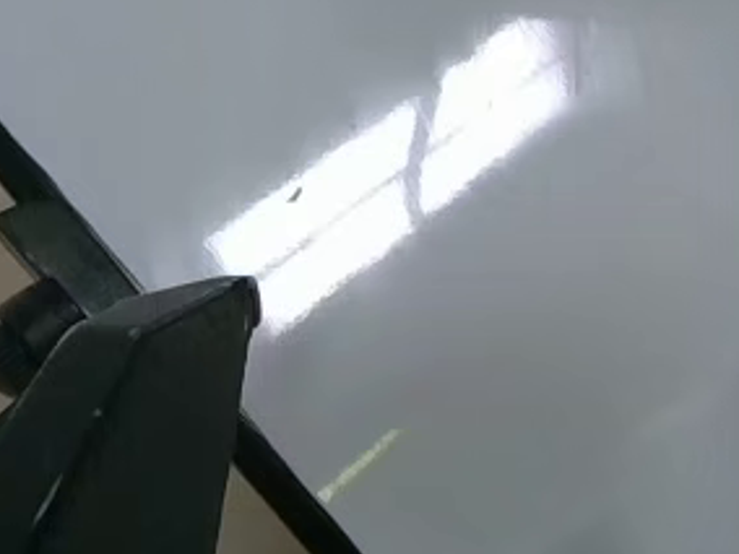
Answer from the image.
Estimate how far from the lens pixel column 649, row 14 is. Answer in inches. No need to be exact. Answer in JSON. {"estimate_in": 7}
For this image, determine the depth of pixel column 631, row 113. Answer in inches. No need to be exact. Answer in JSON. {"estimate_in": 7}
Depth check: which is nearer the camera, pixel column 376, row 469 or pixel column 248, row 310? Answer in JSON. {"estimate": "pixel column 248, row 310"}
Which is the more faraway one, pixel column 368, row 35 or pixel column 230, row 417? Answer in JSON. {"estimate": "pixel column 368, row 35"}
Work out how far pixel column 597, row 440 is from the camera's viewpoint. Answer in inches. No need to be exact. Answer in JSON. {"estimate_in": 6}
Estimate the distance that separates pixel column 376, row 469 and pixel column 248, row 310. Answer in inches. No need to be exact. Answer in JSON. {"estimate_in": 2}
